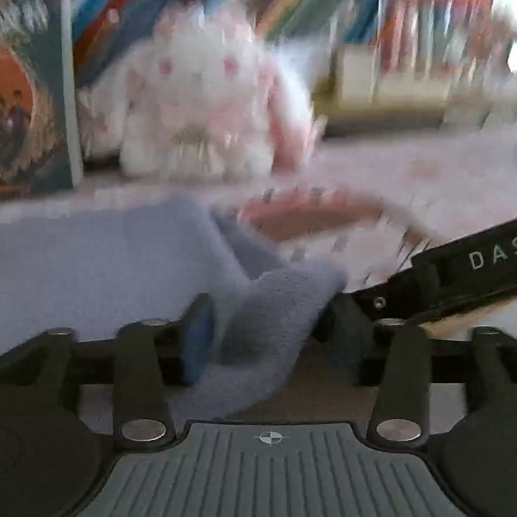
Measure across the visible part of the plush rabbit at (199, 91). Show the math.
Real size: about 16.9 cm
Edge pixels: (196, 8), (203, 179)
Size in the image = sqrt((203 - 196)^2 + (179 - 8)^2) = 171 px
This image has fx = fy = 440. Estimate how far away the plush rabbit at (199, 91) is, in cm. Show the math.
Distance = focal length * real size / size in the image = 440 * 16.9 / 171 = 43.5 cm
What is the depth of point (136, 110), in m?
0.418
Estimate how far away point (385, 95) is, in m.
0.593
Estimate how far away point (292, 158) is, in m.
0.456
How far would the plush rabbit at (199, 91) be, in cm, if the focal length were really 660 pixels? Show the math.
Distance = focal length * real size / size in the image = 660 * 16.9 / 171 = 65.2 cm
